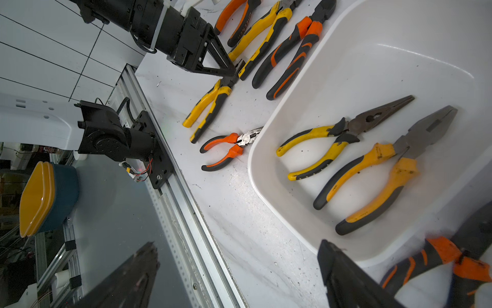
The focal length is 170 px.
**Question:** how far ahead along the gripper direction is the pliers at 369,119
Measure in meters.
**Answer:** 0.146 meters

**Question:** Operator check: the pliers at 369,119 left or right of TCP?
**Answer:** right

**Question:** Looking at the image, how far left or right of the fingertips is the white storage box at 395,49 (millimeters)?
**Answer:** 193 millimeters right

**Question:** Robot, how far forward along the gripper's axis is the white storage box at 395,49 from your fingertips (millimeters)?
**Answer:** 184 millimeters

